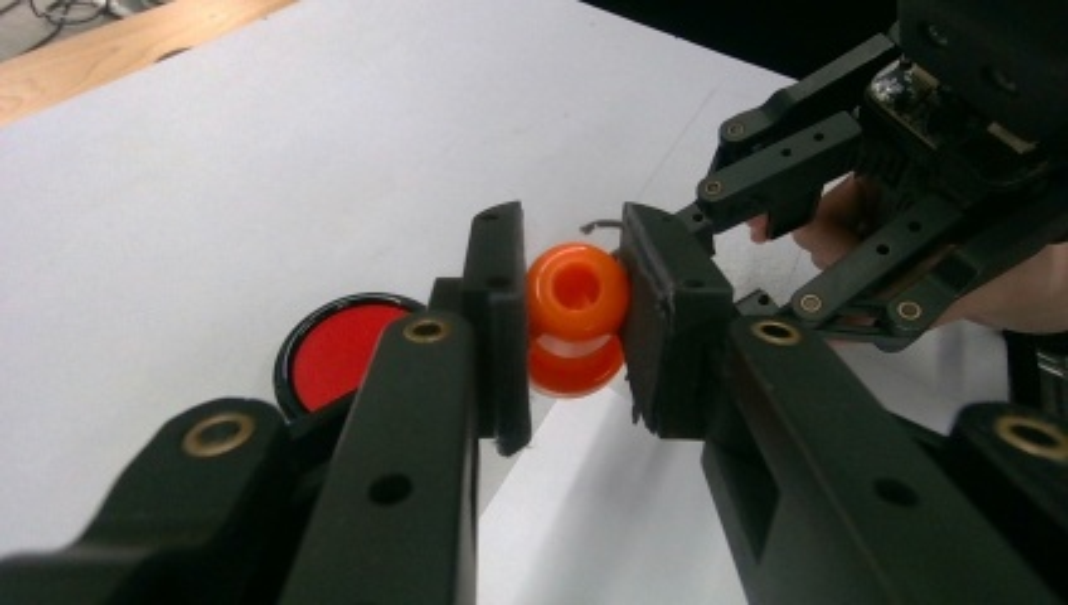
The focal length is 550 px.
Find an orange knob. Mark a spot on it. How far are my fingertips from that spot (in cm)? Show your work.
Where the fingertips would meet: pixel (558, 279), depth ~ 10.8 cm
Orange knob: pixel (575, 278), depth ~ 10.5 cm
Ahead = object depth - fingertip depth = 10.5 - 10.8 = -0.3 cm
Right of the fingertips ~ 0.3 cm
Down from the fingertips ~ 0.0 cm
Distance = sqrt(ahead**2 + right**2 + down**2) = sqrt((-0.3)**2 + 0.3**2 + 0.0**2) = 0.4 cm
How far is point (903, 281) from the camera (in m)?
0.15
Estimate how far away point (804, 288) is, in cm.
14.5
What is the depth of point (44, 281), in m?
0.23
